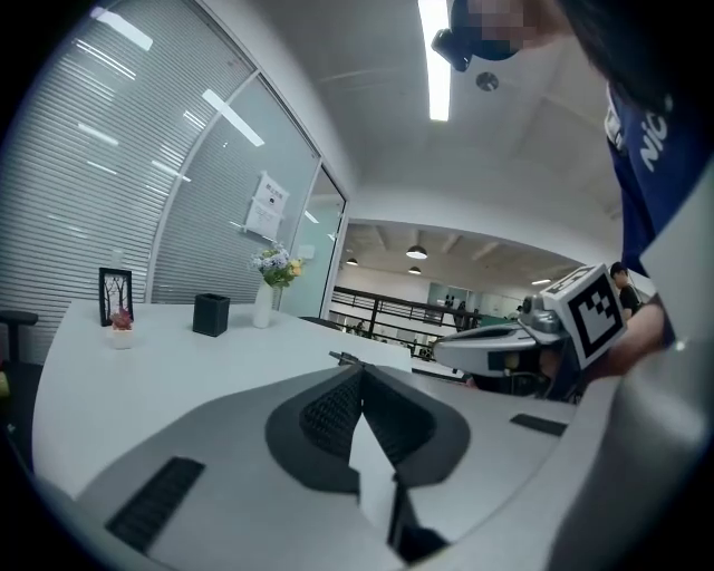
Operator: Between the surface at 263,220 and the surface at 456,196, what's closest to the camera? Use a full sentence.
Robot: Of the two, the surface at 263,220 and the surface at 456,196, the one nearest the camera is the surface at 263,220.
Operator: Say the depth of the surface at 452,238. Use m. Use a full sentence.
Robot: The surface at 452,238 appears at a camera distance of 3.86 meters.
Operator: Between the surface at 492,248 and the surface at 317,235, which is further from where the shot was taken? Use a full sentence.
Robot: Comparing the surface at 492,248 and the surface at 317,235, the more distant object is the surface at 492,248.
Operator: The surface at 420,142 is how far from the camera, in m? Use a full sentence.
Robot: Relative to the camera, the surface at 420,142 sits at a depth of 2.13 meters.
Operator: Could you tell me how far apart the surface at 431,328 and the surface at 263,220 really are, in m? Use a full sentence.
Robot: Between the surface at 431,328 and the surface at 263,220, the distance is 2.98 meters.
